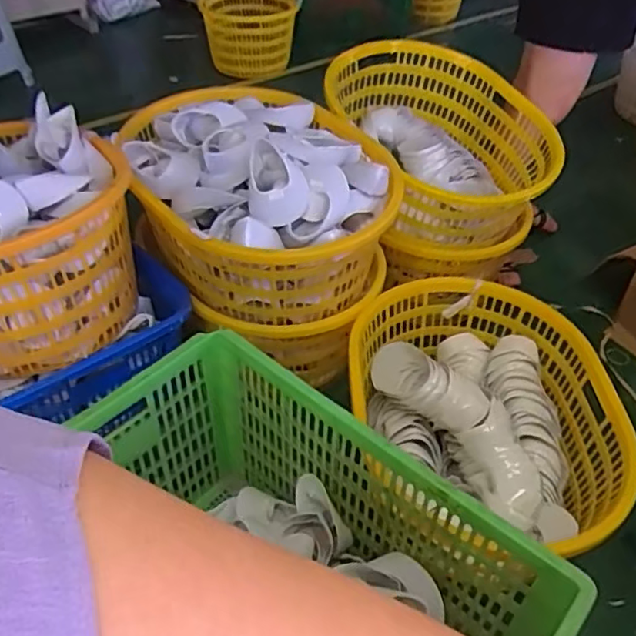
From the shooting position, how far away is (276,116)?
1.342 m

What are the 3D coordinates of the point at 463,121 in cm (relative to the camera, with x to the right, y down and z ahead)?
(39.9, -53.8, 166.5)

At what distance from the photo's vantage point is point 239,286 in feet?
3.774

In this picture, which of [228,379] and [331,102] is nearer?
[228,379]

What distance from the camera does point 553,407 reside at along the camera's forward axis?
4.022ft

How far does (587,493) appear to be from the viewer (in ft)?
3.688

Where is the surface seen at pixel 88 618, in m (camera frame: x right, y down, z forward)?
(-0.053, 0.070, 0.142)

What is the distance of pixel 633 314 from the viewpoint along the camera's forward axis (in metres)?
1.607

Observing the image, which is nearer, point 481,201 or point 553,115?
point 481,201

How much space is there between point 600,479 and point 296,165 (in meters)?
0.804

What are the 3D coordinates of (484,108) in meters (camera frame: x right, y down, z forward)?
(0.435, -0.548, 1.591)

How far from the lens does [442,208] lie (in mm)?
1304

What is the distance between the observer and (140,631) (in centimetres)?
14.9

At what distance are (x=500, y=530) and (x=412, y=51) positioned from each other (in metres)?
1.283

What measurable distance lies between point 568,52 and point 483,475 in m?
0.980

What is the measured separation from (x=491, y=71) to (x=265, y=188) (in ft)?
2.660

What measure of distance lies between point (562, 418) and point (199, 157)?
0.890m

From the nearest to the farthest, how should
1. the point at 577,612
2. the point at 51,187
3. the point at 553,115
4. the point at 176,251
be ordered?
the point at 577,612, the point at 51,187, the point at 176,251, the point at 553,115

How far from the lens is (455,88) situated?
1.640 m

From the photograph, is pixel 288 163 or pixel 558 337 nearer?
pixel 288 163

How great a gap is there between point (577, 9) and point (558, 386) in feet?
2.940

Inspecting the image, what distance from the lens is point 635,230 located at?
6.974ft

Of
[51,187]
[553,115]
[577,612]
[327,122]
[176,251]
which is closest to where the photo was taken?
[577,612]
